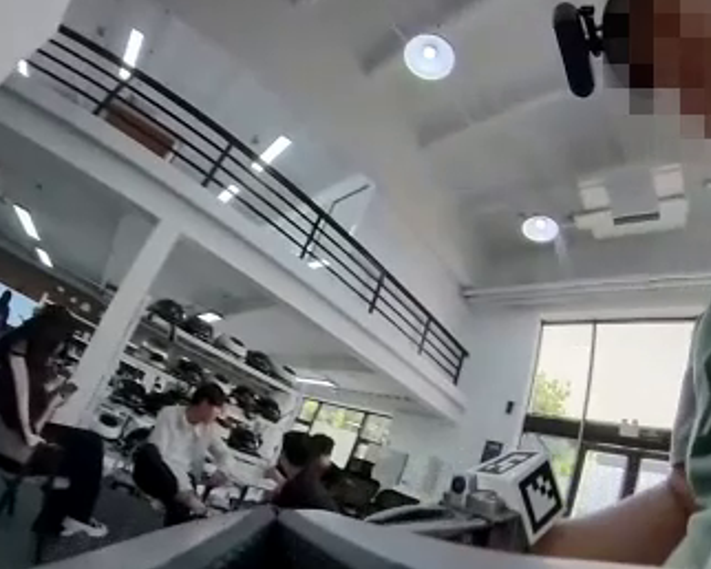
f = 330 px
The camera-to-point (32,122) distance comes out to 1.96 m.
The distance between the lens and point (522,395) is 5.12 m.
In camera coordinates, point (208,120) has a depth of 3.27 m.
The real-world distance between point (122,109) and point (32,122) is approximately 0.94 m.
